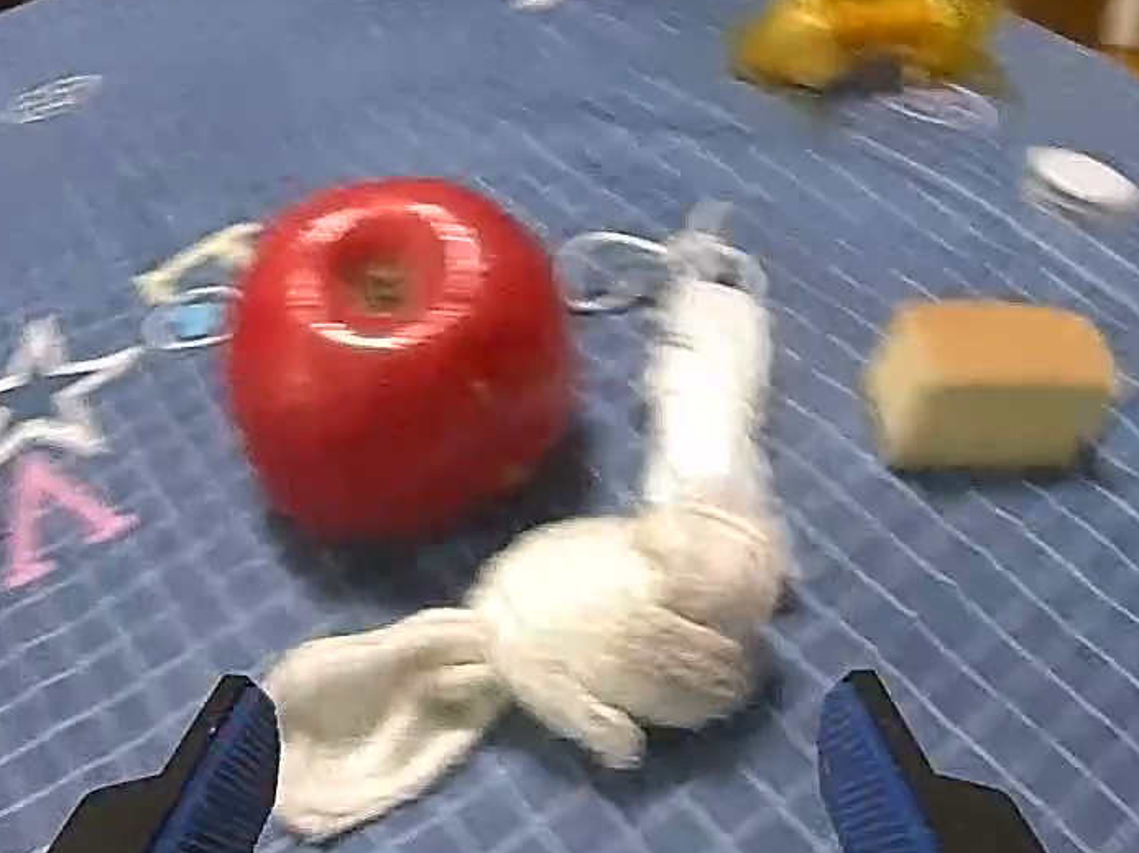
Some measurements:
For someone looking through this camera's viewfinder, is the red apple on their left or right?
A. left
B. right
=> A
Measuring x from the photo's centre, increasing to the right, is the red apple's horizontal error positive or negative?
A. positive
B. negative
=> B
